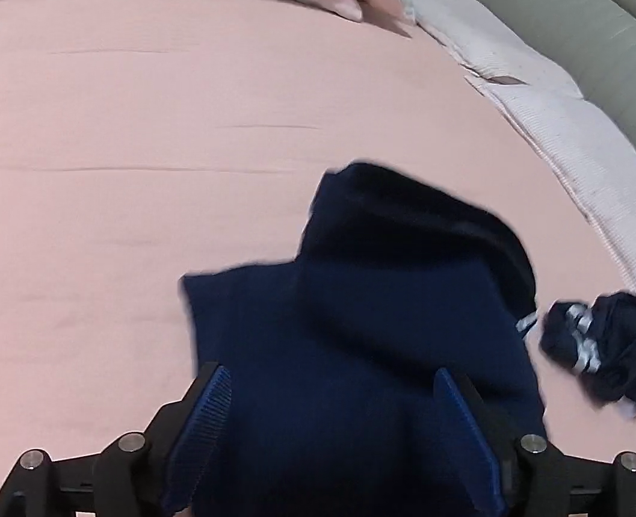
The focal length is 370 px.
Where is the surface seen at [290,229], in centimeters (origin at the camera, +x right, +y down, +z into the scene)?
(-1.9, -2.0, 25.4)

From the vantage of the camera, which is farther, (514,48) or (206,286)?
(514,48)

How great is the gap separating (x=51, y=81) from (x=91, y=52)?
68 mm

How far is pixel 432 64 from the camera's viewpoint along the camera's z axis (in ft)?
1.813

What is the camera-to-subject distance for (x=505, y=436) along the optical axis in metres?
0.076

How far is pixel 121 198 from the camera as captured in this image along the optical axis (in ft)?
0.734

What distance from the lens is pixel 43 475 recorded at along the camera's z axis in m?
0.058

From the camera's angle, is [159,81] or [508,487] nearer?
[508,487]

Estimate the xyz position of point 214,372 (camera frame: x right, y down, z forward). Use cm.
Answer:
(-3.3, 3.5, 10.9)

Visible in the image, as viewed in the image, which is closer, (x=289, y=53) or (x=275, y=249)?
(x=275, y=249)

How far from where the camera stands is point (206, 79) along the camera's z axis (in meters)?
0.327

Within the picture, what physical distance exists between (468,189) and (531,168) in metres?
0.187

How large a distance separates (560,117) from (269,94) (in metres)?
0.574

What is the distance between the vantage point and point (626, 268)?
42.1 cm

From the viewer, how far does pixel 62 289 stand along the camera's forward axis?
6.98 inches

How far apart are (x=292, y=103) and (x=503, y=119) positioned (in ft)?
1.271

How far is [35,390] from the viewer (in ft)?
0.466
